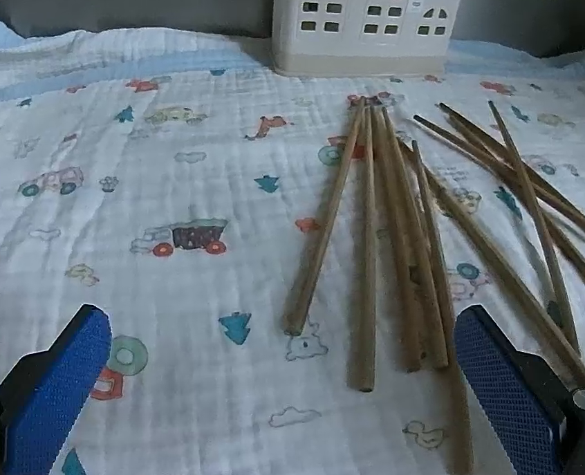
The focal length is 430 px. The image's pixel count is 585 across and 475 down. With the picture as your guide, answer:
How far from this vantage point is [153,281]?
21.8 centimetres

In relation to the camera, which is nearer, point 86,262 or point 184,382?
point 184,382

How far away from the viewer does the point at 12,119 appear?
1.048 ft

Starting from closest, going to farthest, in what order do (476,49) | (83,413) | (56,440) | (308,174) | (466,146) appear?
(56,440) → (83,413) → (308,174) → (466,146) → (476,49)

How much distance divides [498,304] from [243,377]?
144 millimetres

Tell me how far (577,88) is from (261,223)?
476 millimetres

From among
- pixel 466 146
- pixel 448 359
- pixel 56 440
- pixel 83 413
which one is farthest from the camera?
pixel 466 146

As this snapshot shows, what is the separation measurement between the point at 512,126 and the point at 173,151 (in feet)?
1.00

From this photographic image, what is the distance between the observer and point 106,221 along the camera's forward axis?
246 millimetres

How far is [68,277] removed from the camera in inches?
8.40

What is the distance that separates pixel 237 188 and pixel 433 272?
0.13 m

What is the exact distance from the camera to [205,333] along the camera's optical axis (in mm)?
201

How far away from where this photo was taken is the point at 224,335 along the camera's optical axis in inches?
7.91

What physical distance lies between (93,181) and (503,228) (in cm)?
27.9

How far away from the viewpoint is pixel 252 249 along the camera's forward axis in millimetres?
241

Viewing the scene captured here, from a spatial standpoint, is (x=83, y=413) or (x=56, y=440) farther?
(x=83, y=413)

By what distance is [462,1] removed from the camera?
1.481 ft

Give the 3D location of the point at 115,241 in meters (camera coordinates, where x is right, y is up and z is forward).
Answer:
(-0.103, -0.004, 0.235)

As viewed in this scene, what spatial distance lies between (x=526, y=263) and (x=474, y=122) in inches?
6.73

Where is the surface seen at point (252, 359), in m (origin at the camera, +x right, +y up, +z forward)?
(-0.018, -0.057, 0.193)

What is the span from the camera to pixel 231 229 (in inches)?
9.79

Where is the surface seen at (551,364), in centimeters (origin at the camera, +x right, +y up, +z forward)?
(13.8, -7.2, 19.1)
